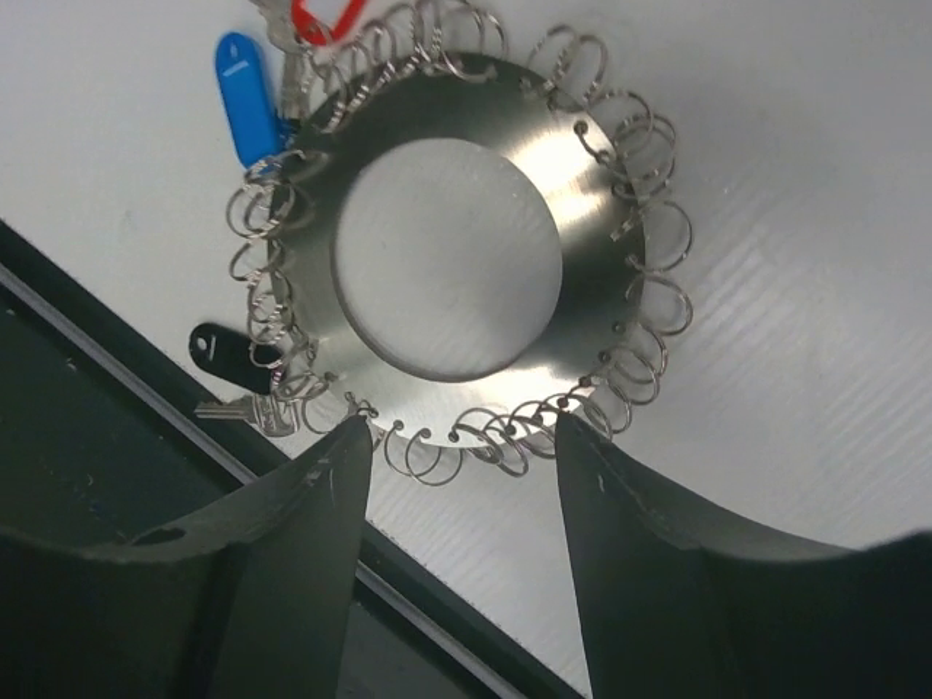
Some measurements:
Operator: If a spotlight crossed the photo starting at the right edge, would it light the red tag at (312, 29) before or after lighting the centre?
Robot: after
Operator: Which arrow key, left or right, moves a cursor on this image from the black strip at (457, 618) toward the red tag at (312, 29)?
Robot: left
